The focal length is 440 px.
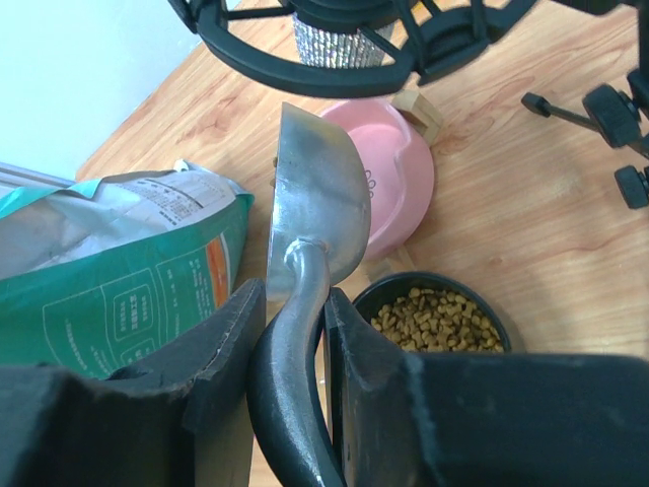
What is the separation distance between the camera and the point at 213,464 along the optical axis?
7.7cm

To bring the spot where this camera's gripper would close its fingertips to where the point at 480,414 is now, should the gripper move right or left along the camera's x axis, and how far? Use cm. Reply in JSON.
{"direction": "right", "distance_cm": 2.2}

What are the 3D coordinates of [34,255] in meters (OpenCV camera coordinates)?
(-0.158, 0.006, 0.230)

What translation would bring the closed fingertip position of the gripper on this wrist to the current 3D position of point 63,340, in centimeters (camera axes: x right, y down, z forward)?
(-12.8, 3.4, 7.6)

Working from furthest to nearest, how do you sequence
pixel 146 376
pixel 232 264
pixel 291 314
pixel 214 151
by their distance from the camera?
pixel 214 151 > pixel 232 264 > pixel 291 314 > pixel 146 376

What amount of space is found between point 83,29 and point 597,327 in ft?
2.156

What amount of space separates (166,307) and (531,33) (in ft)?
1.063

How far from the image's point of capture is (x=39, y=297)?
0.699 feet

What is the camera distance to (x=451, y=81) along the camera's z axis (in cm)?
35.1

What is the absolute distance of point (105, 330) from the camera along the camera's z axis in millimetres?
253

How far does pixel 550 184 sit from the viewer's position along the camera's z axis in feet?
0.960

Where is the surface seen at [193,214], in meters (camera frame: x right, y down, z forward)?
(-0.102, -0.022, 0.334)

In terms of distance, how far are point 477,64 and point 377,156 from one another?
10.4cm

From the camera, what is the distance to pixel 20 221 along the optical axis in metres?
0.229

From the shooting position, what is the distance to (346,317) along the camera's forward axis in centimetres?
10.9

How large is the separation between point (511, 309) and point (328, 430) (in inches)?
9.36

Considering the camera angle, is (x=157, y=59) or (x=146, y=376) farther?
(x=157, y=59)

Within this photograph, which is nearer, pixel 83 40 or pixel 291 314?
pixel 291 314

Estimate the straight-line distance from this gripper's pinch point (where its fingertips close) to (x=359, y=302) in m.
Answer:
0.164

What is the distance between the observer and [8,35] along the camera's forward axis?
544 mm

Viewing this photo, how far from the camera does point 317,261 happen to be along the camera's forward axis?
0.147 m

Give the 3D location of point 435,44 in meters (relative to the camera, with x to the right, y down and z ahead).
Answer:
(0.025, -0.045, 0.099)

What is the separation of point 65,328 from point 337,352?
0.197 meters

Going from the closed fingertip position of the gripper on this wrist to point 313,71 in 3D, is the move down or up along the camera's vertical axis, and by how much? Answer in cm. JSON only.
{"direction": "up", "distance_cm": 5.7}

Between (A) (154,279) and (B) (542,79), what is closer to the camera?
(A) (154,279)

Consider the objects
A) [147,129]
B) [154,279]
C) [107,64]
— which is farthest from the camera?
[147,129]

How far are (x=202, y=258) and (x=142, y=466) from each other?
0.276m
